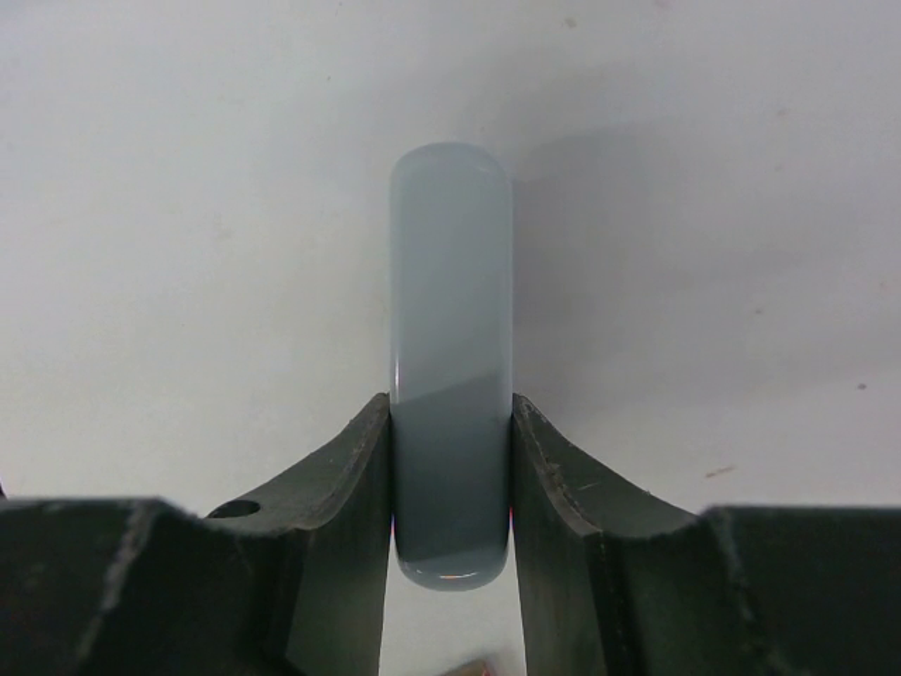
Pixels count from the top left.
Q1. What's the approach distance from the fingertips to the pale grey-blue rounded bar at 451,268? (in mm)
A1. 8 millimeters

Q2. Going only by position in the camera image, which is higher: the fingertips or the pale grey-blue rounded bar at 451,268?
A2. the pale grey-blue rounded bar at 451,268

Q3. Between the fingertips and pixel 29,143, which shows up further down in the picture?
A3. the fingertips

